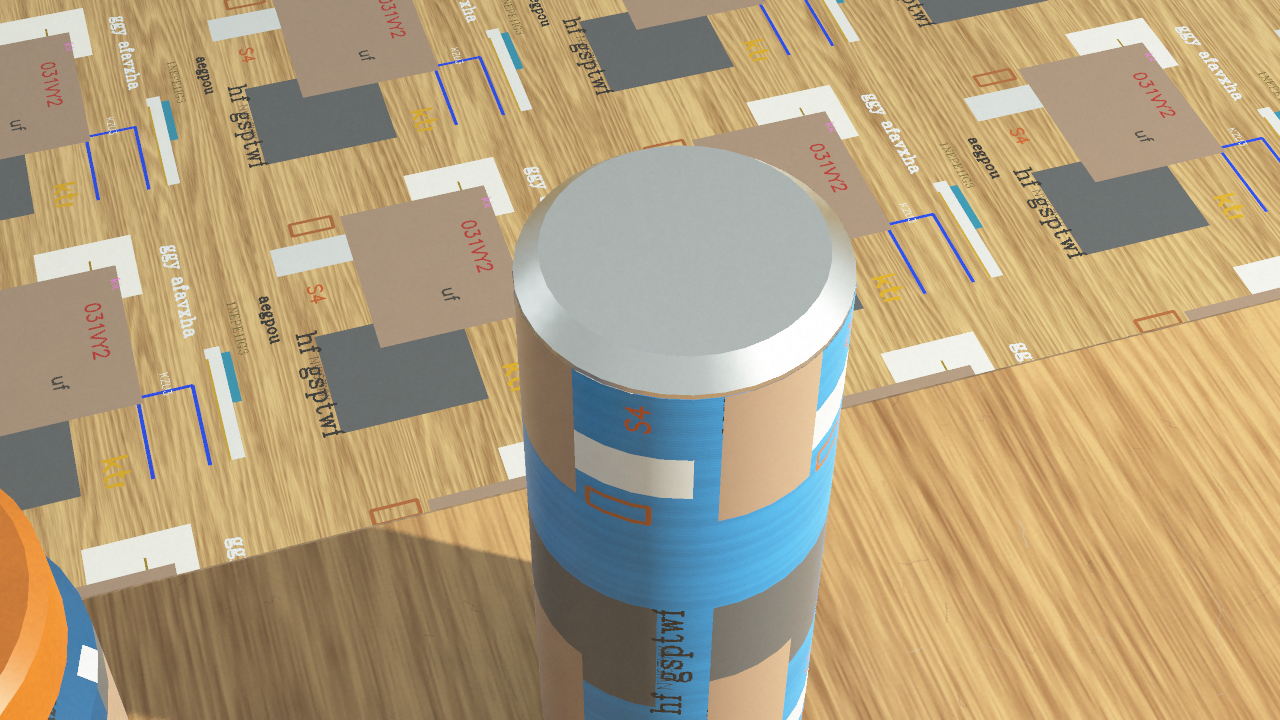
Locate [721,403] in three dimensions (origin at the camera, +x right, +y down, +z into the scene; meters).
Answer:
(0.012, 0.006, 0.285)

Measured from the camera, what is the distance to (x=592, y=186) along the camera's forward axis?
30.6 cm

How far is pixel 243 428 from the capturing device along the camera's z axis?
4.387ft

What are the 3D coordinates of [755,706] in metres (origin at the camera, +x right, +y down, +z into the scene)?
(0.021, 0.063, 0.356)

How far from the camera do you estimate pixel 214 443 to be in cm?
132.8

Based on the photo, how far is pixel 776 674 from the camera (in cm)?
35.3

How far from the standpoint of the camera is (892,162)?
151.4 centimetres

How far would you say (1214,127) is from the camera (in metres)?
1.541

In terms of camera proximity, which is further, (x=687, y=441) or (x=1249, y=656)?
(x=1249, y=656)

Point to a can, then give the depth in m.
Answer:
(679, 431), 0.289 m

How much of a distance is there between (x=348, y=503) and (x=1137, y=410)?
0.903 m

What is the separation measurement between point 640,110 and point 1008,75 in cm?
30.2

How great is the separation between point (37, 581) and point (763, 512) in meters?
0.115

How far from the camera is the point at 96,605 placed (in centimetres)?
41.4

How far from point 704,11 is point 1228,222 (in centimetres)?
46.3

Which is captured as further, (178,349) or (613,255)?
(178,349)

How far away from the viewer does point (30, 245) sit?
1452mm

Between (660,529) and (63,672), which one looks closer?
(63,672)
